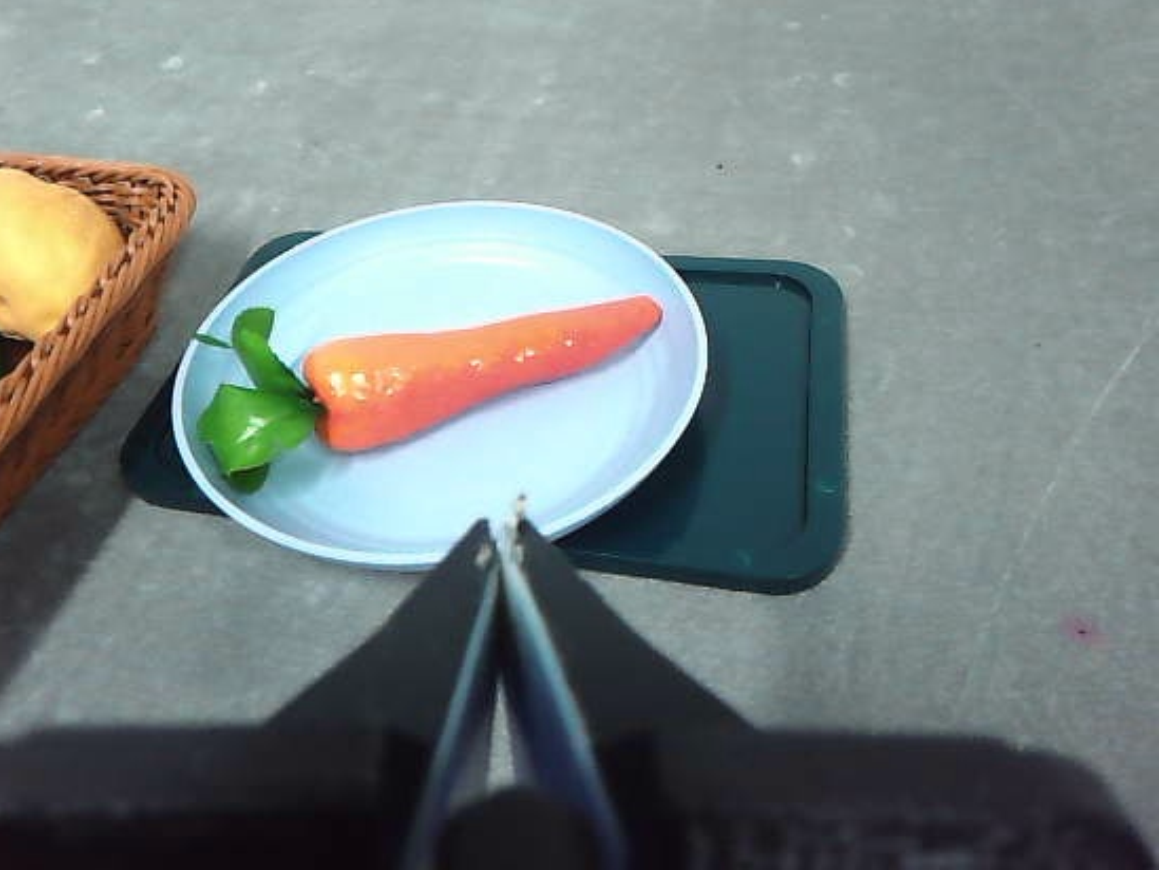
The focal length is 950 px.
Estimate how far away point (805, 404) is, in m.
0.36
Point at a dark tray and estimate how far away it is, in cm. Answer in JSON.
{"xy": [771, 427], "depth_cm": 35.0}
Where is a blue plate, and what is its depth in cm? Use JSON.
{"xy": [442, 490], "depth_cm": 33.9}
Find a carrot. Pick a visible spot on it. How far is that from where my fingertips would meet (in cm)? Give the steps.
Where the fingertips would meet: pixel (508, 589), depth: about 12.3 cm
Carrot: pixel (463, 366), depth: about 34.3 cm
Ahead = object depth - fingertip depth = 34.3 - 12.3 = 22.0 cm
Right of the fingertips: about -1.4 cm
Down from the fingertips: about -2.7 cm
Distance = sqrt(ahead^2 + right^2 + down^2) = sqrt(22.0^2 + (-1.4)^2 + (-2.7)^2) = 22.2 cm
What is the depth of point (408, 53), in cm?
61.2
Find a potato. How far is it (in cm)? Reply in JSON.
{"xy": [22, 250], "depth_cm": 37.2}
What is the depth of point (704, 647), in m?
0.29
